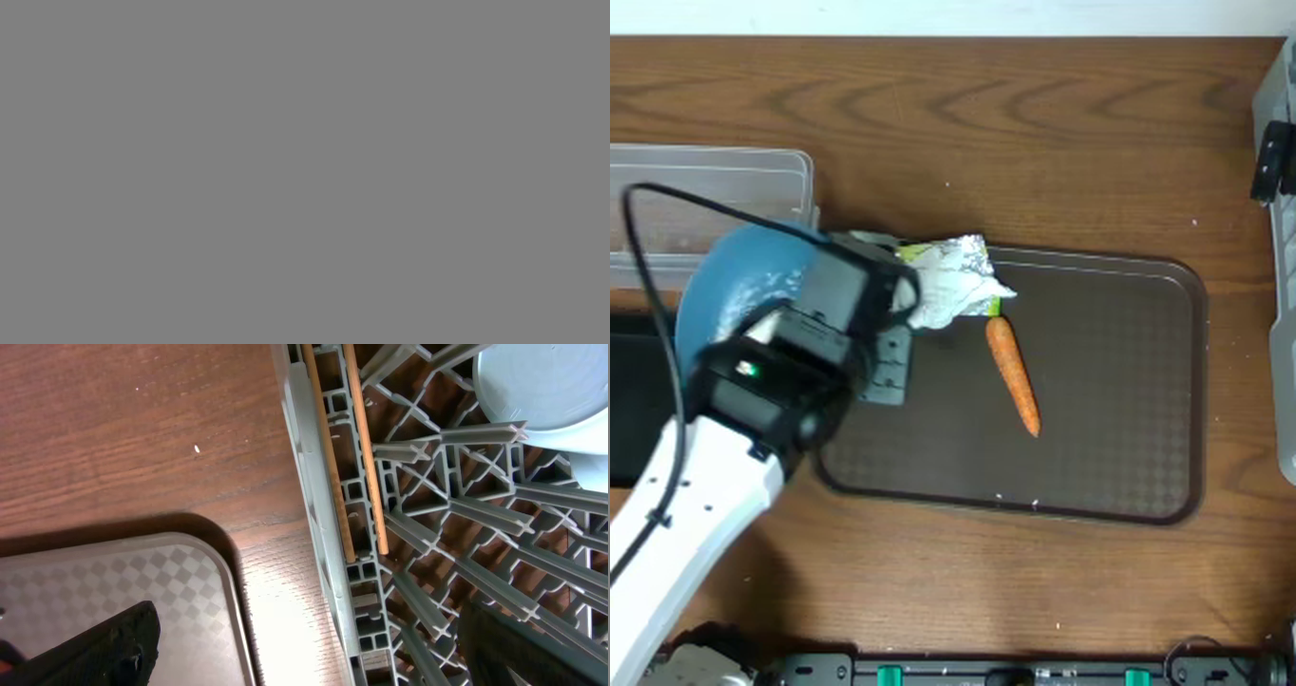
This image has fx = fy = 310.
In end-effector terms, how much left/right and up/down until the tool tip points at the light-blue bowl seen at (556, 392)? No need to be exact. Right 13cm, up 6cm
would 18cm of forward travel leave the gripper short of the light-blue bowl seen at (556, 392)
Return a boolean. False
